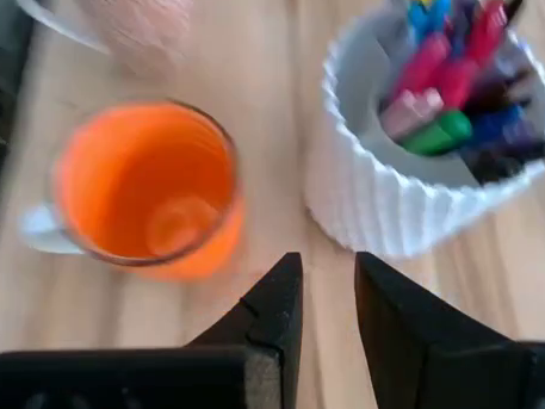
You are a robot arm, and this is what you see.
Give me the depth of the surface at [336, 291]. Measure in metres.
Roughly 0.272 meters.
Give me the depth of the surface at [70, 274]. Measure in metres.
Roughly 0.275 meters.
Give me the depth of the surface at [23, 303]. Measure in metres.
Roughly 0.269 meters.
